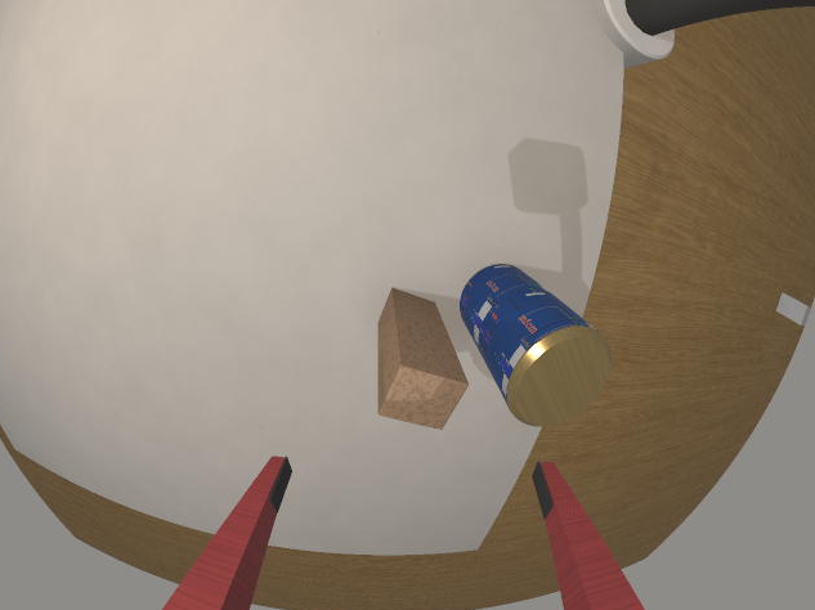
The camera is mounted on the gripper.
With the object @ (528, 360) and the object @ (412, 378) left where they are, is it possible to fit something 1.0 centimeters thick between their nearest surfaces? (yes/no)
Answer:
yes
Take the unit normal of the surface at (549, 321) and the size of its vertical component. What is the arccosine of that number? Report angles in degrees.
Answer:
90
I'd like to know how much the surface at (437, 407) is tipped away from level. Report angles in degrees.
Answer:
0
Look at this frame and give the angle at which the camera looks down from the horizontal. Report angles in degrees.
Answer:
67
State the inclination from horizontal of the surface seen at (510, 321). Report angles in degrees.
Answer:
90
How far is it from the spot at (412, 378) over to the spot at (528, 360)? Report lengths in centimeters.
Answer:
5.8
